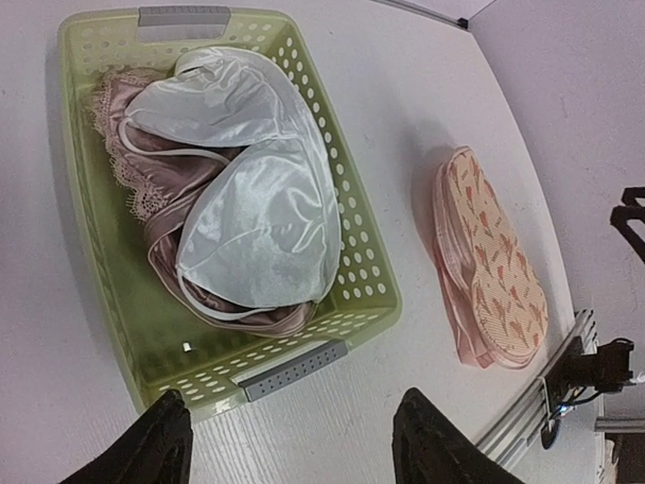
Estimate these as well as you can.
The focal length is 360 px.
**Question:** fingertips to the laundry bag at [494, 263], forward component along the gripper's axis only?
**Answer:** Still 31.9 centimeters.

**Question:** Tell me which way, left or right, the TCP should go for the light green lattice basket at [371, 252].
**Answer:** Right, as far as I can tell.

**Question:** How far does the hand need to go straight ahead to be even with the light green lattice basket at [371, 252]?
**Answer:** 18.8 centimeters from the fingertips.

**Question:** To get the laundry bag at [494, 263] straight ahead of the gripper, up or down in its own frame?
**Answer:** In the end effector's frame, the vertical direction toward the laundry bag at [494, 263] is down.

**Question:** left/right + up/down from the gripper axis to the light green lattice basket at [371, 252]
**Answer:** The gripper should go 6.1 centimeters right and 5.6 centimeters down.

